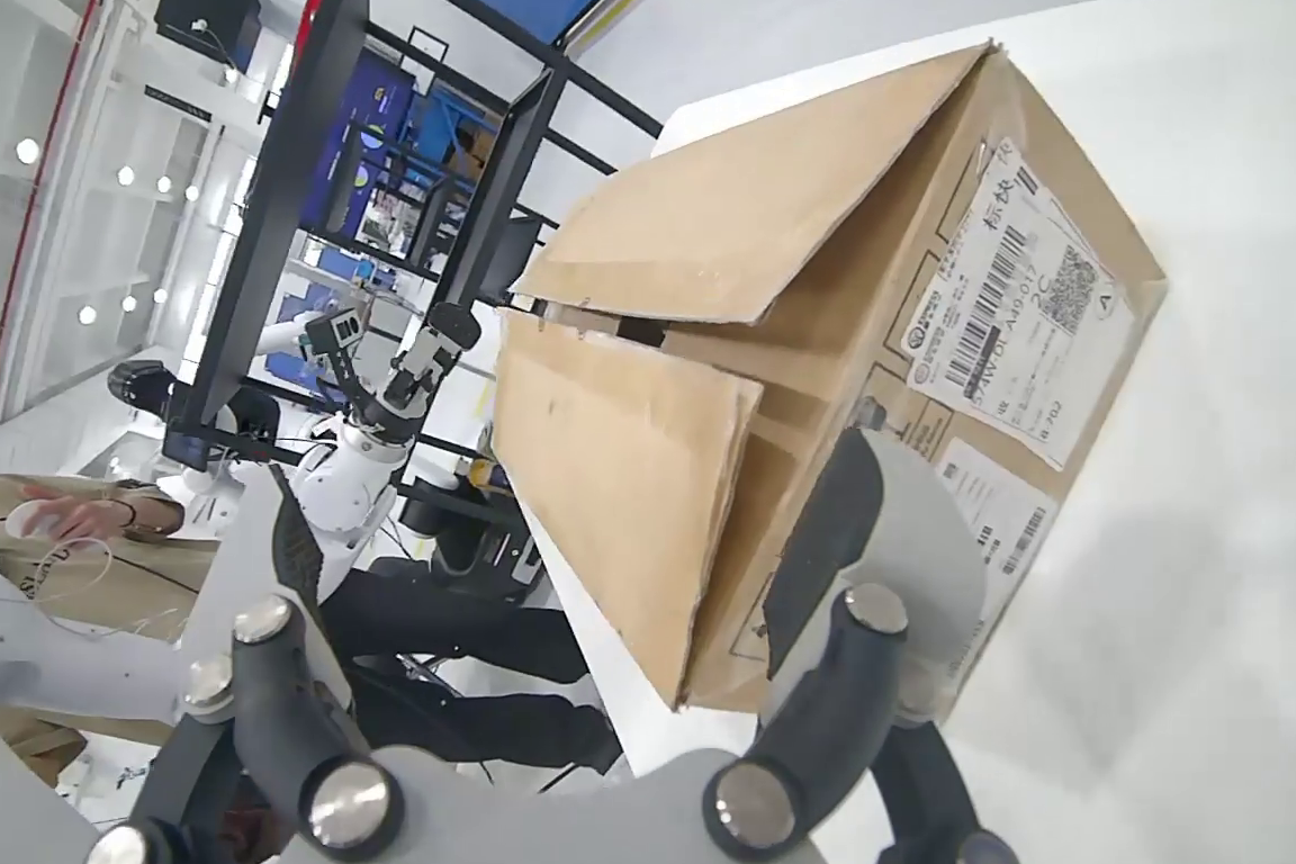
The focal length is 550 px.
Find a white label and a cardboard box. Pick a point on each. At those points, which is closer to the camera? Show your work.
White label: pixel (1017, 334), depth ≈ 19.0 cm
Cardboard box: pixel (907, 255), depth ≈ 16.2 cm
Comparison: 16.2 < 19.0
Closer to the camera: cardboard box
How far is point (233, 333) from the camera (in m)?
0.823
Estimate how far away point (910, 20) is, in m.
1.260
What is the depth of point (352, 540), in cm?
60.7
